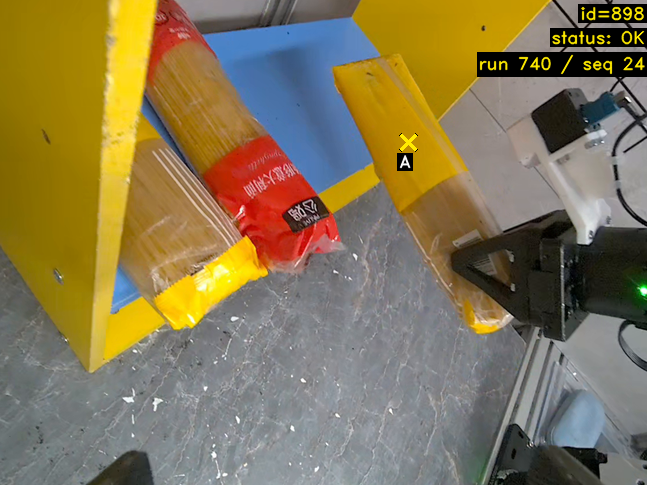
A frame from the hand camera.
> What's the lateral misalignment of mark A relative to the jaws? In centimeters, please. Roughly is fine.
6 to the right
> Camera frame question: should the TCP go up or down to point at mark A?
up
